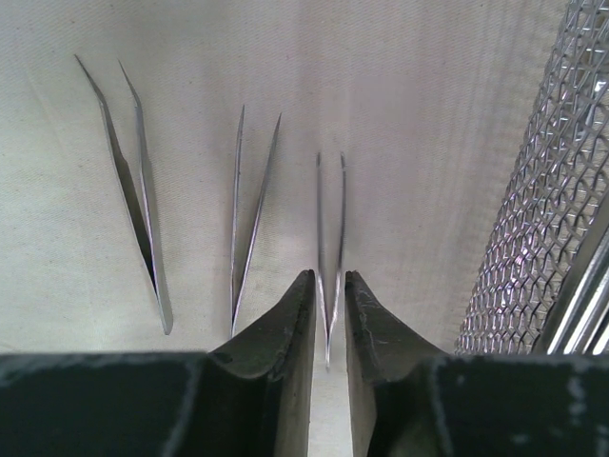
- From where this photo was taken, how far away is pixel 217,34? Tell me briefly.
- I'd estimate 12.1 centimeters.
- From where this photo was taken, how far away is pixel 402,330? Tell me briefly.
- I'd estimate 8.9 centimeters.
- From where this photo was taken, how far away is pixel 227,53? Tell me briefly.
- I'd estimate 12.3 centimeters.
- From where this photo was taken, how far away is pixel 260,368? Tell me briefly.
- I'd estimate 6.4 centimeters.
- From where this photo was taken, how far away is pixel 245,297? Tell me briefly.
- I'd estimate 17.9 centimeters.
